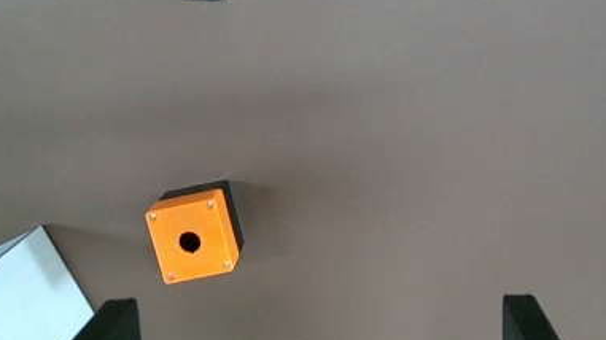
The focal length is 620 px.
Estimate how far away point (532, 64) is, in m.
0.648
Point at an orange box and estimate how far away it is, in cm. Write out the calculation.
Location: (194, 231)
Opposite edges: (153, 243), (238, 222)
Span in the image = sqrt((238 - 153)^2 + (243 - 222)^2) = 88 px
True span: about 8.6 cm
Depth = focal length * true span / span in the image = 620 * 8.6 / 88 = 60.6 cm
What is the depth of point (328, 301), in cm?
69.1
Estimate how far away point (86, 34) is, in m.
0.640
